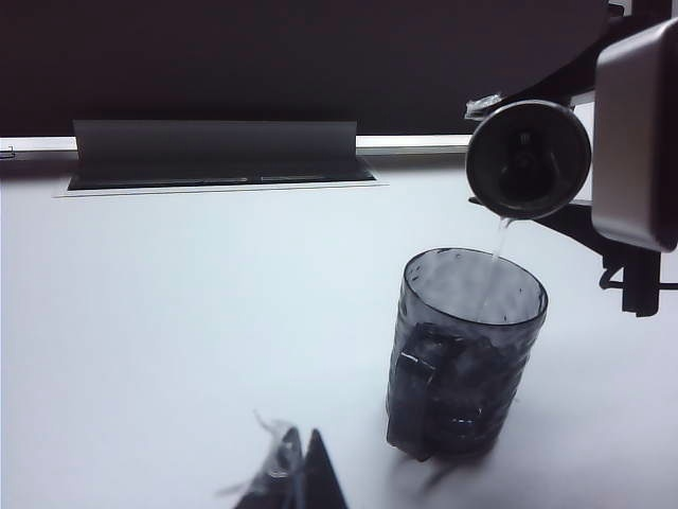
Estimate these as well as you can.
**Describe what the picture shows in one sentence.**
A robot gripper holds a dark round container tilted over a translucent dark mug with a handle, with a thin stream of clear liquid falling into it on a white surface.

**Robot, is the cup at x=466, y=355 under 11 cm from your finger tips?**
no

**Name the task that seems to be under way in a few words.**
Pouring liquid into a mug

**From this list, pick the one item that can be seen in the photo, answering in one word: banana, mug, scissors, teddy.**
Mug

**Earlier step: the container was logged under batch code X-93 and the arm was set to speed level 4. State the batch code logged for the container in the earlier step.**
Batch code X-93

